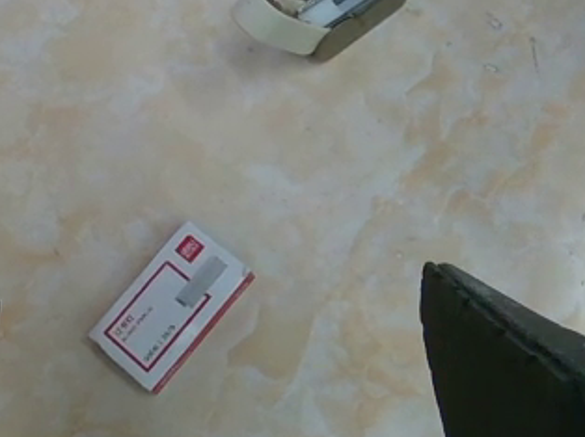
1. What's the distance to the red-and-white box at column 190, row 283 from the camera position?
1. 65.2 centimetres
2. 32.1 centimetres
2.
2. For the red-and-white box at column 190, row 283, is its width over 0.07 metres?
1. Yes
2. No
2.
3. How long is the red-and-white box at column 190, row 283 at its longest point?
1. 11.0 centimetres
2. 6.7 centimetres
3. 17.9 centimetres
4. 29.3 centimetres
2.
